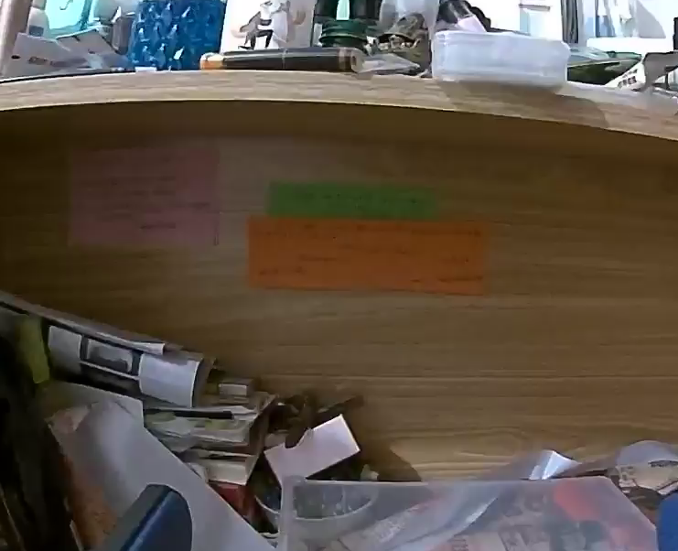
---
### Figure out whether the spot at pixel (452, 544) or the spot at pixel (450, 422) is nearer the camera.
The spot at pixel (452, 544).

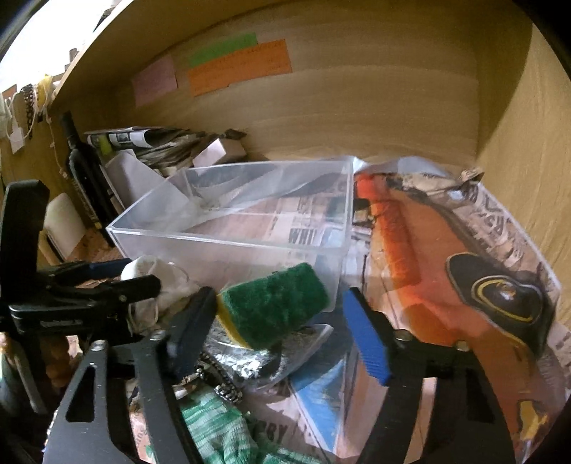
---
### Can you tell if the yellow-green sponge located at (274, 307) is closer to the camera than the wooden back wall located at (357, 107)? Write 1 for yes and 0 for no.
1

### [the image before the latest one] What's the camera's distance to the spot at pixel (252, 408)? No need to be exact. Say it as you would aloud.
Four hundred fourteen millimetres.

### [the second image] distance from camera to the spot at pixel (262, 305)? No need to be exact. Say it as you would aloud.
One hundred nine millimetres.

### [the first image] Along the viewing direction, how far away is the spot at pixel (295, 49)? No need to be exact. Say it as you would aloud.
Two hundred fifty-five millimetres.

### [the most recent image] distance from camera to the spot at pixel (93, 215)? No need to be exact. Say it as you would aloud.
Two hundred ninety-six millimetres.

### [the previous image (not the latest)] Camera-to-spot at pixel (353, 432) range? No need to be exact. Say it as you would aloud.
Five hundred eight millimetres.

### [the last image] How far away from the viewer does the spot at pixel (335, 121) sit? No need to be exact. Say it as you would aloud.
Three hundred fourteen millimetres.

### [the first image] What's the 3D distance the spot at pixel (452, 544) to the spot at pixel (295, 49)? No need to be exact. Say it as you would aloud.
Three hundred eighty millimetres.

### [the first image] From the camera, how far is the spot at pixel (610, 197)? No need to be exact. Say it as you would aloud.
Four hundred seventy-four millimetres.

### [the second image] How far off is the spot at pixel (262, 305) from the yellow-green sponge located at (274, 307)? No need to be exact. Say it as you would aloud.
Seven millimetres.

